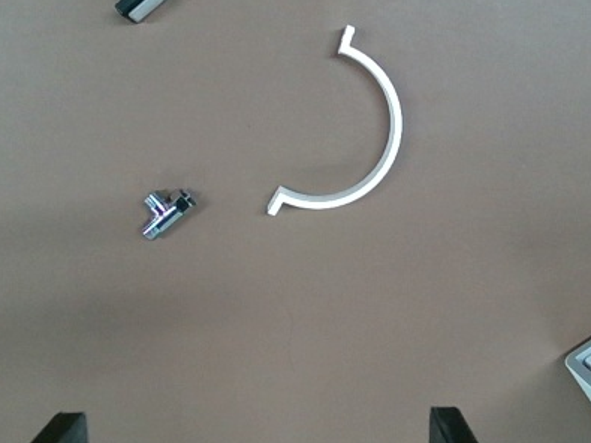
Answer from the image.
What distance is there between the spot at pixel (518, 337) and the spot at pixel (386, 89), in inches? About 12.1 in apart.
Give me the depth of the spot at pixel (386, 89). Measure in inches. Roughly 21.7 in from the viewpoint.
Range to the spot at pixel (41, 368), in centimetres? Roughly 62.1 cm.
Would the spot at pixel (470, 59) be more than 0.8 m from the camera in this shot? no
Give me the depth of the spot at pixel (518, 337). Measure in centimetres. The depth is 63.1 cm.
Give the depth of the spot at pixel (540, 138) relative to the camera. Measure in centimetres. 58.1 cm, roughly.
